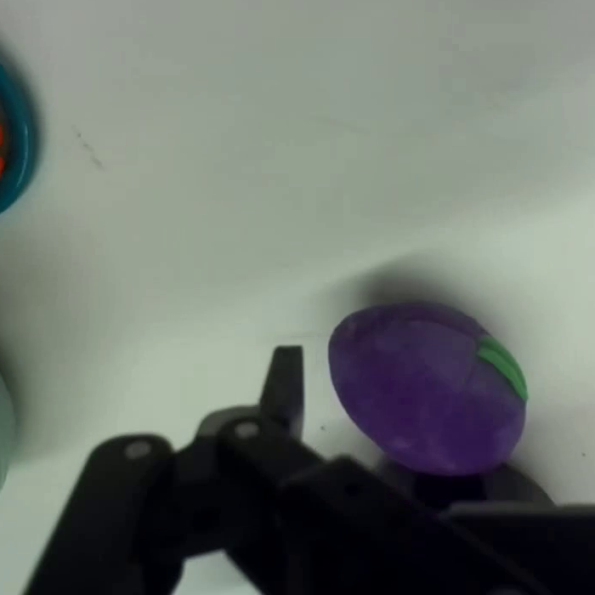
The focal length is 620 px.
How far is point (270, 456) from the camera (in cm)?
10.8
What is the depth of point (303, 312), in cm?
31.0
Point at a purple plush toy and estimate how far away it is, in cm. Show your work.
Location: (428, 379)
Opposite edges: (356, 313), (504, 461)
Span in the image = √((504 - 356)² + (461 - 313)²) = 209 px
Real span ≈ 8.7 cm
Distance from the camera = focal length · real span / span in the image = 620 · 8.7 / 209 = 25.8 cm
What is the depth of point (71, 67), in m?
0.294
